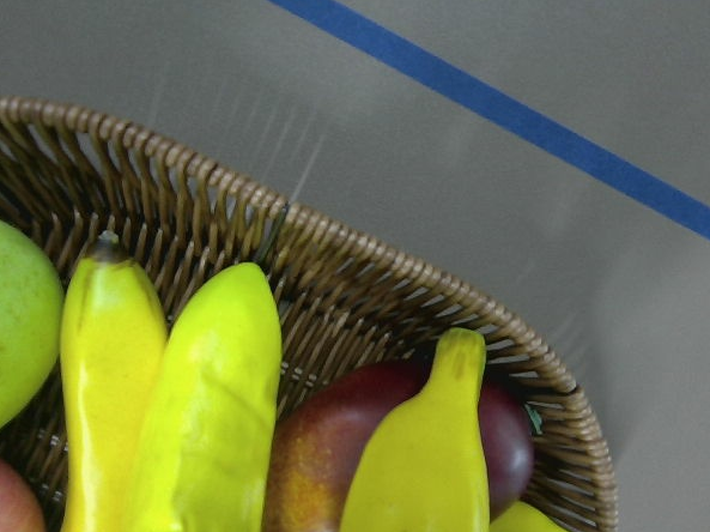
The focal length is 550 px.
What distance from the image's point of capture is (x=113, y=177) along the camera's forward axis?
175 millimetres

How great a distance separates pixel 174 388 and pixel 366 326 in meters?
0.08

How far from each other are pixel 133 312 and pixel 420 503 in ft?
0.33

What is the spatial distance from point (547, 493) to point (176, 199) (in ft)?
0.54

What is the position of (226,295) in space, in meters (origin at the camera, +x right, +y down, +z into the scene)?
(-0.036, 0.008, 0.156)

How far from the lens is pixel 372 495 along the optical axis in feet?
0.44

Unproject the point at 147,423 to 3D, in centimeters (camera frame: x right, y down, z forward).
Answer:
(-5.6, 4.3, 14.9)

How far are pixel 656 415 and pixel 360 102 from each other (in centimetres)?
17.2

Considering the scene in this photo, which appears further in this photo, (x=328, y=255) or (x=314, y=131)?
(x=314, y=131)

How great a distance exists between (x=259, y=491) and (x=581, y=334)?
13.7 cm

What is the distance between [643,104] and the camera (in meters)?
0.19

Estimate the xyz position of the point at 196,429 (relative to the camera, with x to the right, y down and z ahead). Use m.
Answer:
(-0.040, 0.042, 0.142)

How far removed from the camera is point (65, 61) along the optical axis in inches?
7.45

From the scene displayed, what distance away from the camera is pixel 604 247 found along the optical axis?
20.8cm

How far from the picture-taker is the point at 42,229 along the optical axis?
0.20 m

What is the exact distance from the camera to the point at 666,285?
0.694ft

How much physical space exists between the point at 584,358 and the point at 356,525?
128mm

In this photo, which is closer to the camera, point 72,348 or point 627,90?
point 72,348

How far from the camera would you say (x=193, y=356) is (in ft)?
0.49

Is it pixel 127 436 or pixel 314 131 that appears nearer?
pixel 127 436

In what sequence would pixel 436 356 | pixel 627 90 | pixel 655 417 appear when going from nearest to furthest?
pixel 436 356, pixel 627 90, pixel 655 417

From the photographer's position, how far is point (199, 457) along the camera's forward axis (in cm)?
14.0

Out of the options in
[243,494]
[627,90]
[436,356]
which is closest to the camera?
[243,494]
